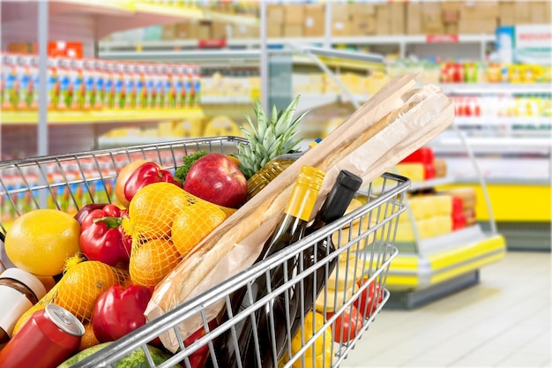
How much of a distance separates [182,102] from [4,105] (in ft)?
5.78

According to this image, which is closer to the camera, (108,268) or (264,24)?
(108,268)

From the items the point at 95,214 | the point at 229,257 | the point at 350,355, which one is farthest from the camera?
the point at 350,355

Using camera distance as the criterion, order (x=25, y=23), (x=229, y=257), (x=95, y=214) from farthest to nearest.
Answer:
1. (x=25, y=23)
2. (x=95, y=214)
3. (x=229, y=257)

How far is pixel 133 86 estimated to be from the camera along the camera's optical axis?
203 inches

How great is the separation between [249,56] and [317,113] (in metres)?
0.59

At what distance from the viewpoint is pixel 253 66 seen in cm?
535

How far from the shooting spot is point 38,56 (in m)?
4.14

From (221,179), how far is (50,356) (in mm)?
410

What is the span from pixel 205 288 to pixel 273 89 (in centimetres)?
394

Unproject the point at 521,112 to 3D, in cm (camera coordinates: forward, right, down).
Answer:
(767, 224, -65)

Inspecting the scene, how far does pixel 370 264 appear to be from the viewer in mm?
1341

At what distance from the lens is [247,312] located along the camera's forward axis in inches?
42.1

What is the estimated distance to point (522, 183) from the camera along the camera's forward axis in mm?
7340

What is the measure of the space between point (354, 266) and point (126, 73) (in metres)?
3.90

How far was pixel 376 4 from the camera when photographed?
337 inches

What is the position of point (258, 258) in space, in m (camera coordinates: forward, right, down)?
(1.27, -0.03, 0.11)

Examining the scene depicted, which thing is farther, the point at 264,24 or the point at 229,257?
the point at 264,24

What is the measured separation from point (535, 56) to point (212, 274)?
7.50 meters

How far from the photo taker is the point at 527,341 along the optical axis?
4199mm

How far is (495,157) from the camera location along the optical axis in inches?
302

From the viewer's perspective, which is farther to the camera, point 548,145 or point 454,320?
point 548,145

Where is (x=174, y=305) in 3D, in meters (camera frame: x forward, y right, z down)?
(1.16, -0.14, 0.17)
